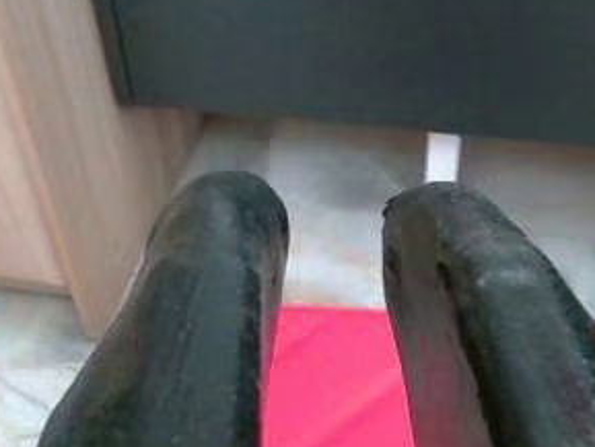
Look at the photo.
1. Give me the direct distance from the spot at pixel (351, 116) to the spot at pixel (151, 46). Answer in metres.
around 0.222 metres
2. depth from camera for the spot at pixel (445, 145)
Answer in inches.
around 38.3 inches
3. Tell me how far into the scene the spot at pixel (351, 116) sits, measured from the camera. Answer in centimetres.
around 88.3 centimetres
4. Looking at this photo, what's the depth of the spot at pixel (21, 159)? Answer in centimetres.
around 78.3 centimetres
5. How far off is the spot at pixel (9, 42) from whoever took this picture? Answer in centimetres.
around 70.8 centimetres
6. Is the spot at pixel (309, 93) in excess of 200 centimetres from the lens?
nope
